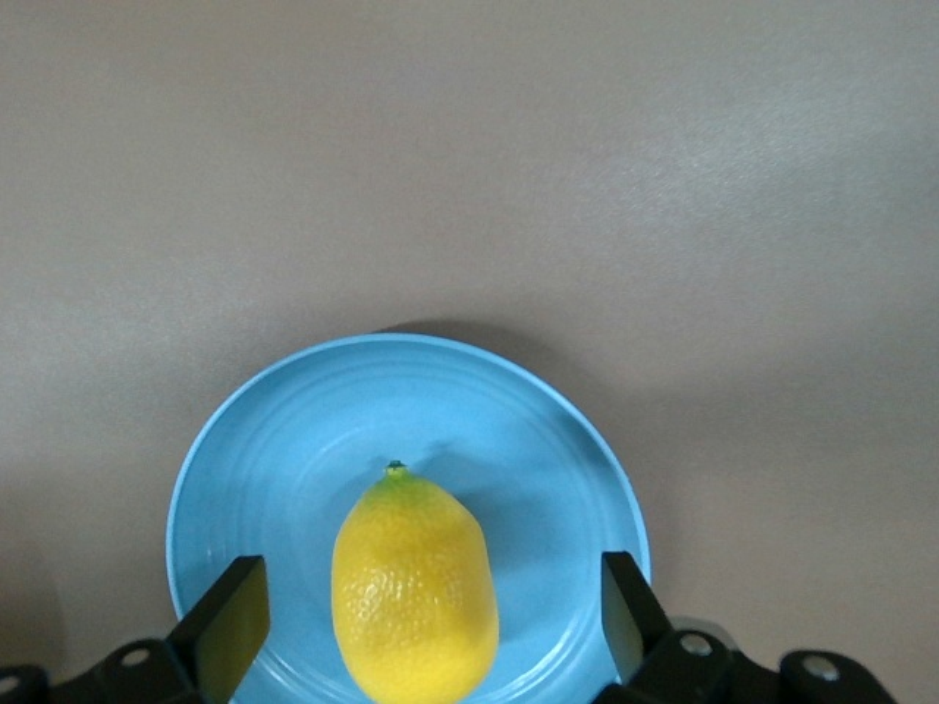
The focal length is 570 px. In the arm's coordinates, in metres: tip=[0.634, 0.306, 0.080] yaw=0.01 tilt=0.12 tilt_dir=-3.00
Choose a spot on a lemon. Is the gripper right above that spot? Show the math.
Lemon: pixel (414, 585)
Spot straight below the gripper: (459, 493)
Offset right in the image ≈ -0.012 m
Offset up in the image ≈ -0.021 m
Image right, in the arm's axes = (cos(yaw), sin(yaw)) = (cos(0.01), sin(0.01)) = (1.000, 0.010)
Image up, in the arm's axes = (-sin(yaw), cos(yaw)) = (-0.010, 1.000)
Move = offset right × image right + offset up × image up = -0.012 × (1.000, 0.010) + (-0.021) × (-0.010, 1.000) = (-0.012, -0.021) m
New position = tip + move = (0.634, 0.306) + (-0.012, -0.021) = (0.622, 0.285) m
Length of the move = √((-0.012)² + (-0.021)²) = 0.024 m
Lined up (within 0.02 m)? 0.024 ≥ 0.02, so no
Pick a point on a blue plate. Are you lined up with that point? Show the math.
Blue plate: pixel (279, 455)
Spot straight below the gripper: (459, 493)
Offset right in the image ≈ -0.080 m
Offset up in the image ≈ 0.007 m
Image right, in the arm's axes = (cos(yaw), sin(yaw)) = (cos(0.01), sin(0.01)) = (1.000, 0.010)
Image up, in the arm's axes = (-sin(yaw), cos(yaw)) = (-0.010, 1.000)
Move = offset right × image right + offset up × image up = -0.080 × (1.000, 0.010) + 0.007 × (-0.010, 1.000) = (-0.080, 0.006) m
New position = tip + move = (0.634, 0.306) + (-0.080, 0.006) = (0.554, 0.312) m
Length of the move = √((-0.080)² + 0.006²) = 0.080 m
Lined up (within 0.02 m)? 0.080 ≥ 0.02, so no
